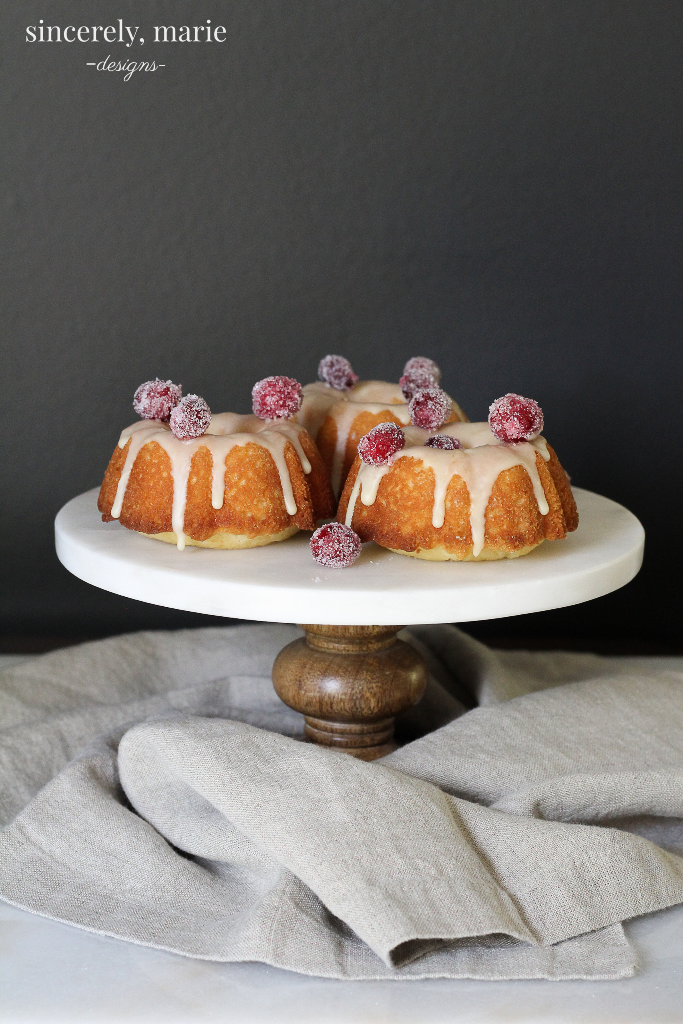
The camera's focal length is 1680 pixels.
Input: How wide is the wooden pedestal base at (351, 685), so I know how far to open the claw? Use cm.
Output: 7 cm
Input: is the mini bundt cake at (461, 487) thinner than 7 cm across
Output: no
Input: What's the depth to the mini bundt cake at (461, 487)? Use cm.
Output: 73 cm
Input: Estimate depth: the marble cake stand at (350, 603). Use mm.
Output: 693 mm
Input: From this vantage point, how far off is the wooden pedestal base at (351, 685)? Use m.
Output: 0.78 m
